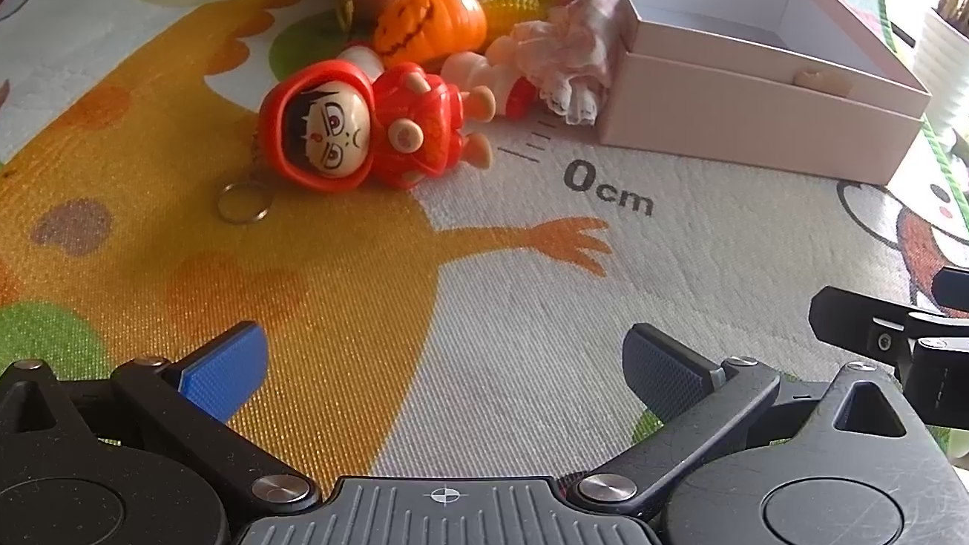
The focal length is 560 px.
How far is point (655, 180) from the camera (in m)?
0.25
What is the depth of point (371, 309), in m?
0.19
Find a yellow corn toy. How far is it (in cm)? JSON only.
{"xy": [505, 12], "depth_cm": 29.1}
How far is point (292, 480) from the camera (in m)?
0.06
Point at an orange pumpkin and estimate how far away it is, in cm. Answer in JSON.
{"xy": [435, 22], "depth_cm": 25.3}
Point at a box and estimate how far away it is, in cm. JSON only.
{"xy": [740, 62], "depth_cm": 22.7}
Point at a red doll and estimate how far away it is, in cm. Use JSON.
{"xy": [332, 126], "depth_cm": 20.1}
